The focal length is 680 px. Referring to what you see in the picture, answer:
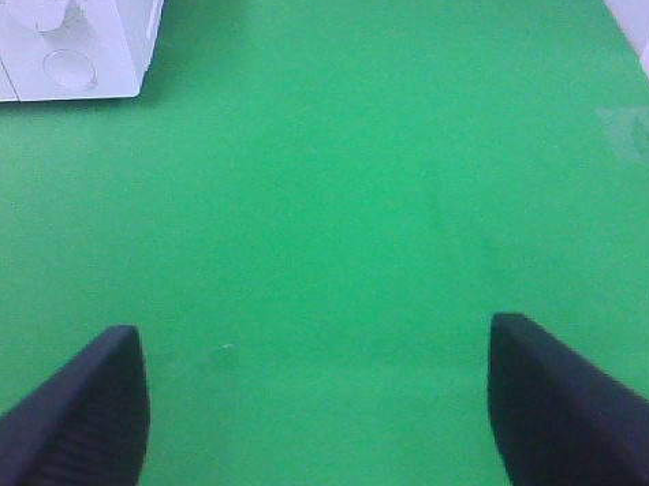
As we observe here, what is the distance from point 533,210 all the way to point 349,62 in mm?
202

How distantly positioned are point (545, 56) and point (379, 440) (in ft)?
1.230

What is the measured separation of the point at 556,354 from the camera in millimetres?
106

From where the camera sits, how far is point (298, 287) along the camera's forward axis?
43.2 centimetres

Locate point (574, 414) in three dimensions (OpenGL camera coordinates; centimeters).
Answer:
(3.3, -2.2, -9.3)

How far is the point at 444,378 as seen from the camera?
0.400 m

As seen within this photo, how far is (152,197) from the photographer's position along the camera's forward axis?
470 millimetres

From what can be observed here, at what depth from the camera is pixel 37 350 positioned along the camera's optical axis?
15.70 inches

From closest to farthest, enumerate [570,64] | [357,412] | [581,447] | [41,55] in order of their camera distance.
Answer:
[581,447], [357,412], [41,55], [570,64]

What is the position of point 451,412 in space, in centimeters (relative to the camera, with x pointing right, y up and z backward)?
(7.0, -9.3, -38.8)

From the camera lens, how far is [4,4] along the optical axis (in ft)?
1.435

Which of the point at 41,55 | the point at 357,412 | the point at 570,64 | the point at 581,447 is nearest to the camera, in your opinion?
the point at 581,447

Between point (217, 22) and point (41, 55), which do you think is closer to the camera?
point (41, 55)

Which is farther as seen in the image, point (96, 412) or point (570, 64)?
point (570, 64)

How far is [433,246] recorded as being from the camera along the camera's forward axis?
45.6cm

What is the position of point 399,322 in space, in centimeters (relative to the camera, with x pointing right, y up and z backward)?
(4.5, -4.8, -42.1)

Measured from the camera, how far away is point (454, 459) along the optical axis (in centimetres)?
37.3

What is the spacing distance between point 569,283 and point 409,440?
15.1 centimetres

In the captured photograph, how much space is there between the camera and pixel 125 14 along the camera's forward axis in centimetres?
46.5

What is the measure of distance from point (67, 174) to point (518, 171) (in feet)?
1.063

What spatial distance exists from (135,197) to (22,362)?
13.1 centimetres

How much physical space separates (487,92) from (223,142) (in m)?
0.220
